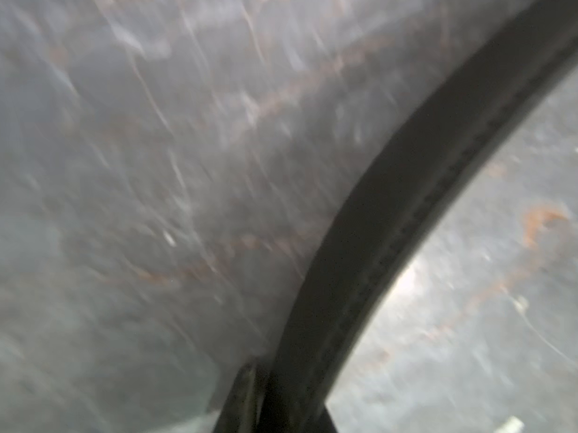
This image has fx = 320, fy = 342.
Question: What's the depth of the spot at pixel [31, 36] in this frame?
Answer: In this image, the depth of the spot at pixel [31, 36] is roughly 6.3 cm.

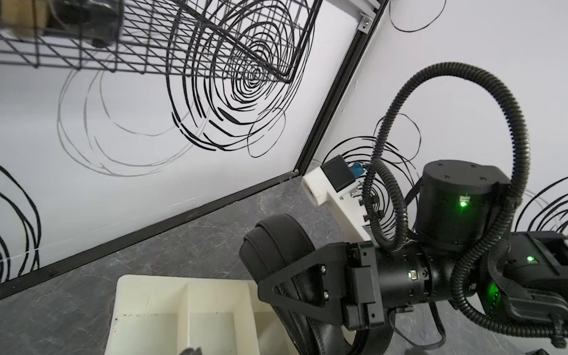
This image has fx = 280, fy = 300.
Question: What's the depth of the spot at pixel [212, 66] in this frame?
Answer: In this image, the depth of the spot at pixel [212, 66] is roughly 43.0 cm.

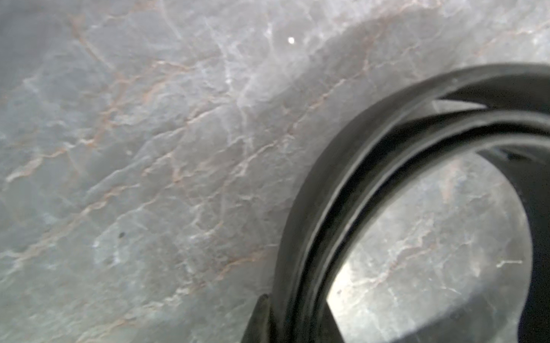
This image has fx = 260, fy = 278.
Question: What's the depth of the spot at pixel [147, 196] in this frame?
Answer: In this image, the depth of the spot at pixel [147, 196] is roughly 9.5 cm.

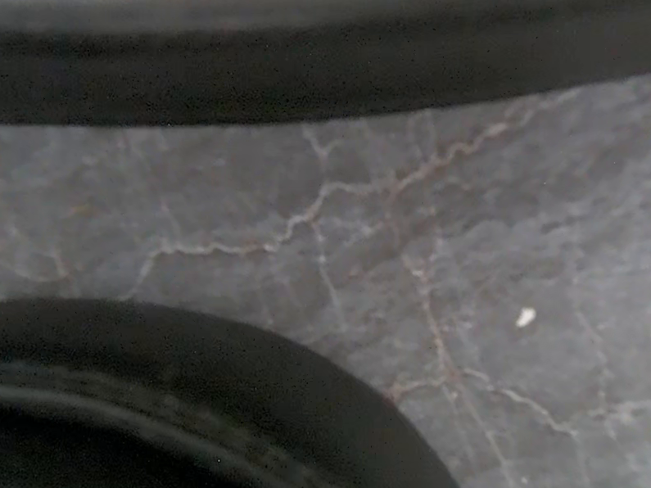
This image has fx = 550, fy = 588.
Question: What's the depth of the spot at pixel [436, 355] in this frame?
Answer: In this image, the depth of the spot at pixel [436, 355] is roughly 9.1 cm.

